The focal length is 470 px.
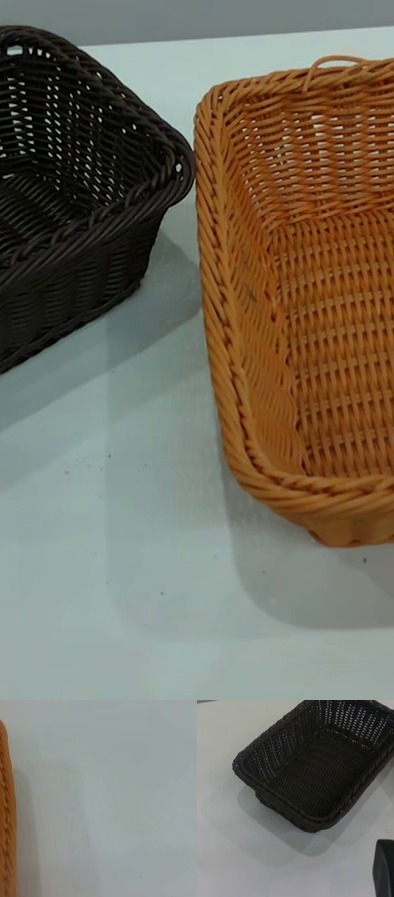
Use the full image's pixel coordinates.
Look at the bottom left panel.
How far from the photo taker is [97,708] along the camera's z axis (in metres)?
0.639

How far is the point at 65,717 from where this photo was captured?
0.631 m

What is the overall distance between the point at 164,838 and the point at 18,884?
16.0 cm

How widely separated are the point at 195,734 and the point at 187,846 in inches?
6.61

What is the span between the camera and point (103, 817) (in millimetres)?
527

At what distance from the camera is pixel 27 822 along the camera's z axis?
52.7cm

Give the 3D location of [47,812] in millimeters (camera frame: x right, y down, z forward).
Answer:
(-58, 16, 534)

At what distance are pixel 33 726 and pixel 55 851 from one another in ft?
0.646

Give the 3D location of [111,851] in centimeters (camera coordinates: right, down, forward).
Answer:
(1.4, 5.6, 50.1)

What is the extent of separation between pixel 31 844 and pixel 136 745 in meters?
0.186

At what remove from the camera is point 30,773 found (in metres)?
0.572

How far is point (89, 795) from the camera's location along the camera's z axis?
0.548 metres

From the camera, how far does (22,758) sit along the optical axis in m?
0.588

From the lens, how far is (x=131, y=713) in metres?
0.630

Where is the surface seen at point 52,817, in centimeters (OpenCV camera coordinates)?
(-5.1, 2.1, 52.9)

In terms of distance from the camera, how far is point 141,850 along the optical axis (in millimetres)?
500

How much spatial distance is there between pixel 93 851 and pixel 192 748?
190 millimetres

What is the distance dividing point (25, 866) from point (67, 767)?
0.142 m
